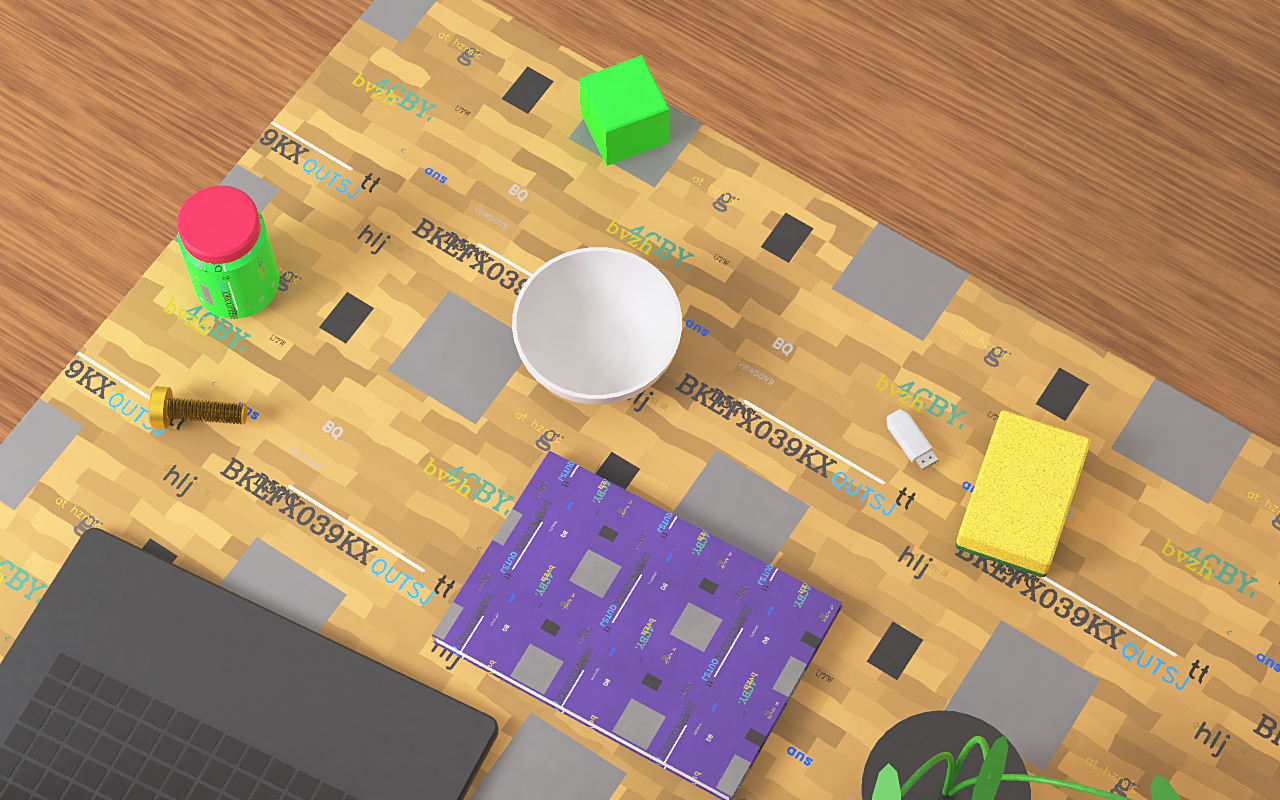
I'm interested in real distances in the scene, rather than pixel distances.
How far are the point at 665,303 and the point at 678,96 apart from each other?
109.1cm

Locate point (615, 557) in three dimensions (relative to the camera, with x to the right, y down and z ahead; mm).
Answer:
(-17, 111, 1783)

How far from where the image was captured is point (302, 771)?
1.720 meters

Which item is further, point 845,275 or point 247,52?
point 247,52

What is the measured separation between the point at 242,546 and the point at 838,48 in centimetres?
134.0

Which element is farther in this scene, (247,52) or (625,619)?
(247,52)

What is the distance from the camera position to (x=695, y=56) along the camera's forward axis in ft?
9.605

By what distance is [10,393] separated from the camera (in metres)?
2.747

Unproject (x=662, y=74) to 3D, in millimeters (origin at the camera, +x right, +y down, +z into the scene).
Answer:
(26, -375, 2917)

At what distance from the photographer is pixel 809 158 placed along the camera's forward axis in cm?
286.9

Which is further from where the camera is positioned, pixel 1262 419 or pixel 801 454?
pixel 1262 419

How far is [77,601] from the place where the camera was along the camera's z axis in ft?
5.818

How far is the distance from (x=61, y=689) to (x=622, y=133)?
22.68 inches

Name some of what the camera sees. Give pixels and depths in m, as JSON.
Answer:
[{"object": "bowl", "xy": [597, 325], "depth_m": 1.873}, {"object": "jar", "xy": [227, 252], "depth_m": 1.792}]

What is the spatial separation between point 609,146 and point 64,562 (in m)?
0.505

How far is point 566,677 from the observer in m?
1.745

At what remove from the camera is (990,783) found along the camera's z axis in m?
1.406

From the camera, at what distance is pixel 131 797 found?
171.2cm
